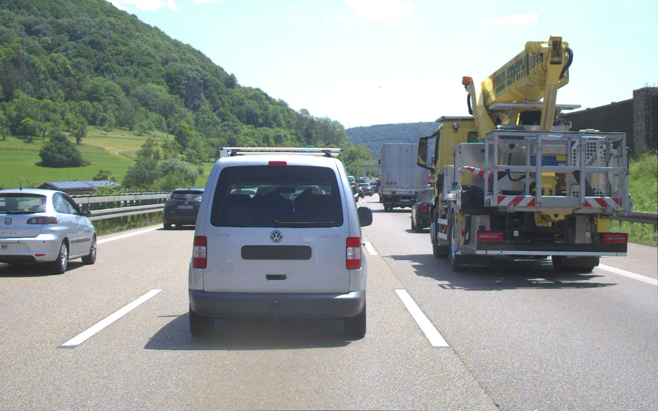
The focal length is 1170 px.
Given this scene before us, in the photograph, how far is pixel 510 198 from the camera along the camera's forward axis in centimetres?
1731

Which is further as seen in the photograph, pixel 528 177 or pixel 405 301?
pixel 528 177

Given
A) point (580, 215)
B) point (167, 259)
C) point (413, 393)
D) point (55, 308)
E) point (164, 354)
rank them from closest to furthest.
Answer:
point (413, 393) → point (164, 354) → point (55, 308) → point (580, 215) → point (167, 259)

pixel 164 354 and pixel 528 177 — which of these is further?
pixel 528 177

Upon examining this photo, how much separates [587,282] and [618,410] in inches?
408

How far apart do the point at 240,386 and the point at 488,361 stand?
2390 millimetres

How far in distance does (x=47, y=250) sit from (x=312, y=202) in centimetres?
920

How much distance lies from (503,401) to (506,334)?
3.63 metres

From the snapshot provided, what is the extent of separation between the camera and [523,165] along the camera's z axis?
1904 centimetres

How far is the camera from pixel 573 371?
957 cm

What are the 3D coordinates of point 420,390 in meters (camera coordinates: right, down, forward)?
(0.70, 1.39, 8.72)

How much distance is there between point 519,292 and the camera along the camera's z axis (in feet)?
54.7

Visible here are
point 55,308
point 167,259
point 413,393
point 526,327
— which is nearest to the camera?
point 413,393

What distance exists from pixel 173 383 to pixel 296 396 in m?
1.07

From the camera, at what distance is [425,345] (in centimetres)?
1117

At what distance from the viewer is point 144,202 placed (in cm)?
4541

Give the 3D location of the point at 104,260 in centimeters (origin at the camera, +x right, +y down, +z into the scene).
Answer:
(-437, 115, 2308)

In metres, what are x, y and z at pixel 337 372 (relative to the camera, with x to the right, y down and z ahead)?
(0.08, 1.39, 9.54)

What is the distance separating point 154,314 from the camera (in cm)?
1354

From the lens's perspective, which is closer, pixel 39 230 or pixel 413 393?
pixel 413 393

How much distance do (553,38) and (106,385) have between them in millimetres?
10791

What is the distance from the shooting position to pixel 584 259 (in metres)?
19.7

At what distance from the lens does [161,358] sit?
10.2 metres
